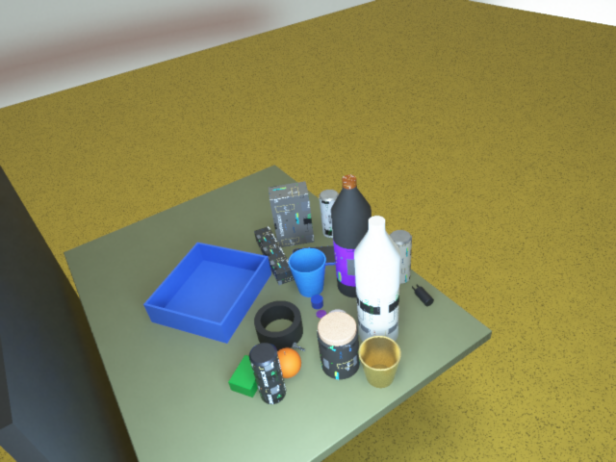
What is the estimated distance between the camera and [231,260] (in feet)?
4.060

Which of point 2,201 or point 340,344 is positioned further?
point 2,201

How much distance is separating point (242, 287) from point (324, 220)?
0.286 meters

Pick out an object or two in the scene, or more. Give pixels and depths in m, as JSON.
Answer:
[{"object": "box", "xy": [292, 214], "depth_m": 1.232}, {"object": "plug", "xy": [423, 295], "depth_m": 1.074}, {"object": "cup", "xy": [379, 358], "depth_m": 0.958}]

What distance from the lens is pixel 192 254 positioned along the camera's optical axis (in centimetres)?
123.1

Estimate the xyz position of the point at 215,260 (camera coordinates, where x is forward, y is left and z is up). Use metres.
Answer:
(1.265, 0.252, -0.080)

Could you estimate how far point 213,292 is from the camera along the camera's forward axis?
1.183 meters

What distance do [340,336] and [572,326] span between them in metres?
1.357

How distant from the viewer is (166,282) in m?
1.151

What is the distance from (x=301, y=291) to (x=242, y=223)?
1.211 ft

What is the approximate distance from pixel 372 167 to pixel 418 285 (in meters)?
1.847

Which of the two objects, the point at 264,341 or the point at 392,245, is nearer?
the point at 392,245

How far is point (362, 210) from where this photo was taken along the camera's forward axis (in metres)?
0.979

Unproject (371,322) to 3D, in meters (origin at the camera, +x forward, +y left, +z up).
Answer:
(0.957, -0.130, -0.189)

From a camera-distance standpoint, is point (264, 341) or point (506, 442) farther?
point (506, 442)

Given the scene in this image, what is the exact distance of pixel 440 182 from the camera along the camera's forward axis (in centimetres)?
268.0

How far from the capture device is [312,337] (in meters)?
1.042

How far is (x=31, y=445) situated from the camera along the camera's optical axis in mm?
459
